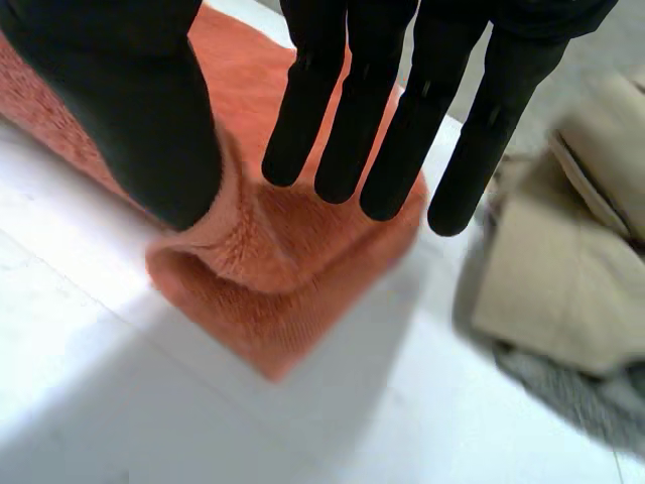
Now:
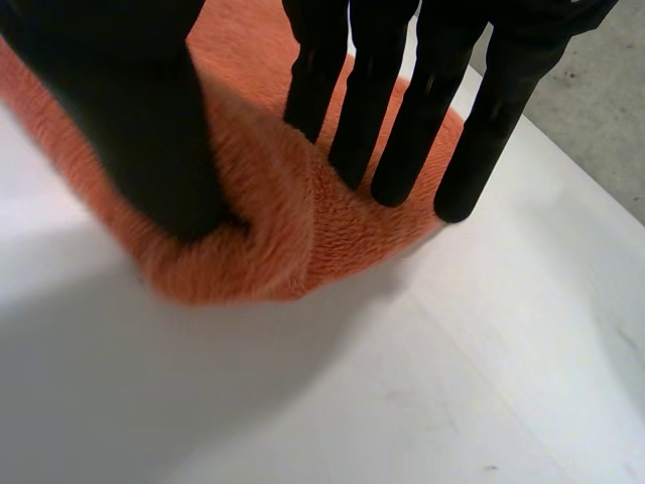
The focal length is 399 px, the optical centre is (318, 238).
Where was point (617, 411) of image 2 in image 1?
[401, 341]
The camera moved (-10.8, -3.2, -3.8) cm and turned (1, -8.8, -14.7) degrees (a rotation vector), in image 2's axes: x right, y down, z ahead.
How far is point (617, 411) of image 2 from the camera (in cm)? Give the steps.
Match in image 1: (401, 341)
Lens distortion: small
With the camera's turn undone = (401, 341) rotated by (-1, 8.8, 14.7) degrees = (436, 379)
Parallax in x = 436 - 617 = -181 px
Pixels from centre = 436 - 318 = 118 px
Depth = (focal length · move right - pixels from centre · move ahead) / parallax = (399 · (-10.8) - 118 · (-3.8)) / (-181) = (-4309.2 - (-448.4)) / (-181) = -3860.8 / (-181) = 21.3 cm
